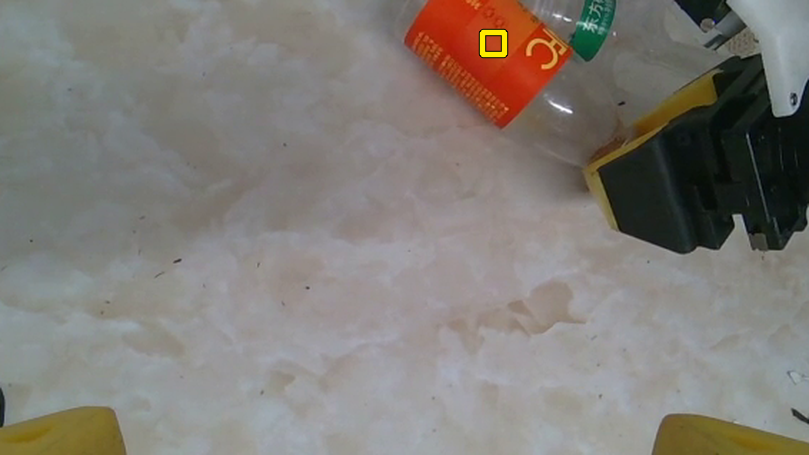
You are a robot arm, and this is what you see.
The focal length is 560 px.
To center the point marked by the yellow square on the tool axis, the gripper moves 0.054 meters to the right and 0.033 meters up.
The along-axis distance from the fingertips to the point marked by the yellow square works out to 0.235 meters.
